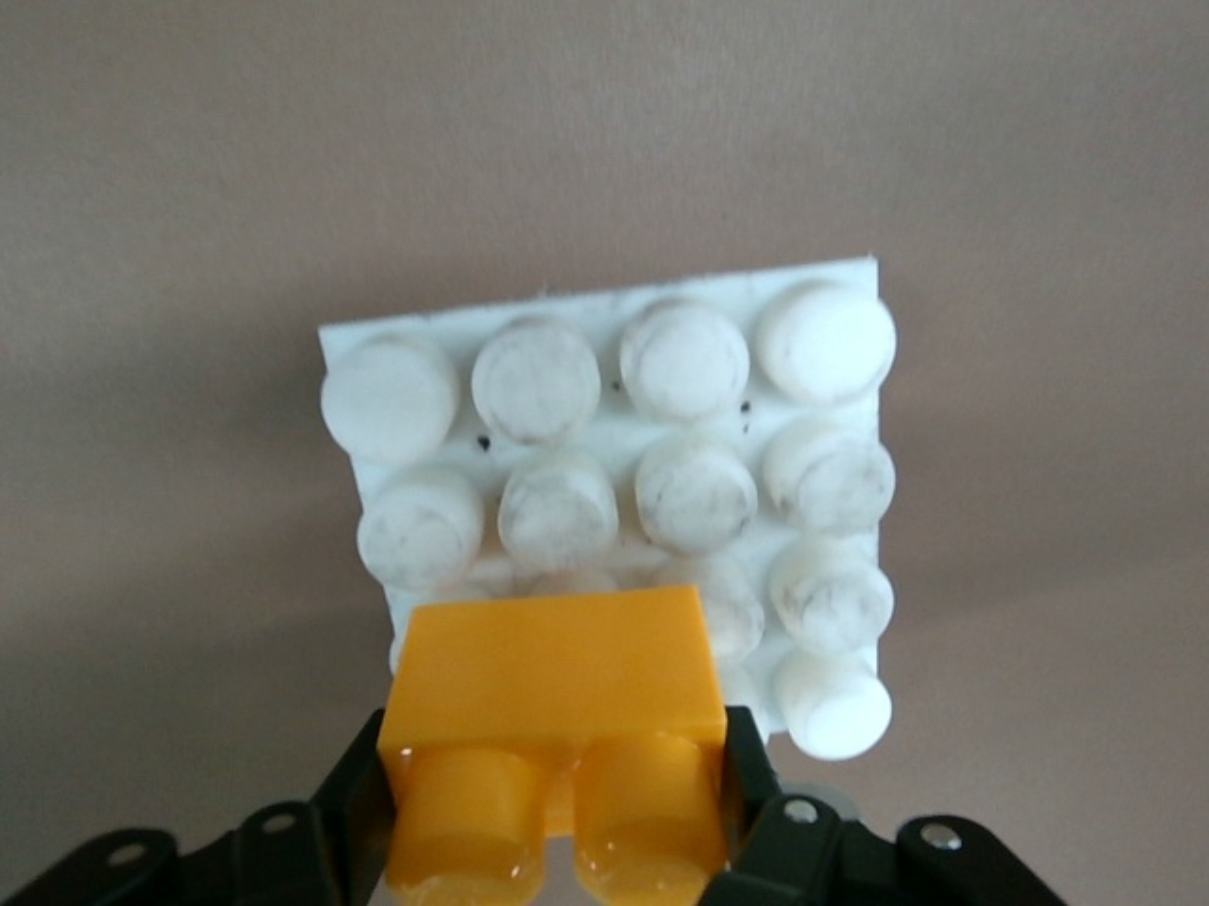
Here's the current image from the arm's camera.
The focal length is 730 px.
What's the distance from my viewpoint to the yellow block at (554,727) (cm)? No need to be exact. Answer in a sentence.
The estimated depth of the yellow block at (554,727) from the camera is 13 centimetres.

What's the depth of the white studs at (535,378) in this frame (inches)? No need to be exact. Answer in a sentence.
The camera is separated from the white studs at (535,378) by 6 inches.

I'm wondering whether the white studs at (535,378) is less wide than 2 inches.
yes

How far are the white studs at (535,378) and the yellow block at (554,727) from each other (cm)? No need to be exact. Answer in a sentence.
Measured point to point, the white studs at (535,378) and the yellow block at (554,727) are 7 centimetres apart.

